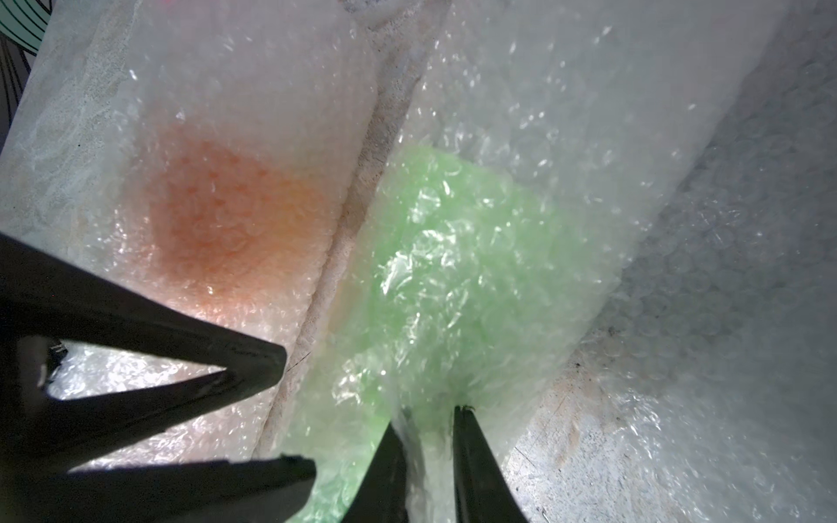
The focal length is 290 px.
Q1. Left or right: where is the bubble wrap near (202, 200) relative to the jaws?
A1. Left

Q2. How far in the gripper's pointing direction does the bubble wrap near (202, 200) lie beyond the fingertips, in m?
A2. About 0.058 m

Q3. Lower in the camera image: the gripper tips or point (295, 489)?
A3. Point (295, 489)

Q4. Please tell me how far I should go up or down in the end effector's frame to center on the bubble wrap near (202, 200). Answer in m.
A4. Up 0.053 m

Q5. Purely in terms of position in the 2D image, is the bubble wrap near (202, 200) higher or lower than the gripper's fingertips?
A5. Higher

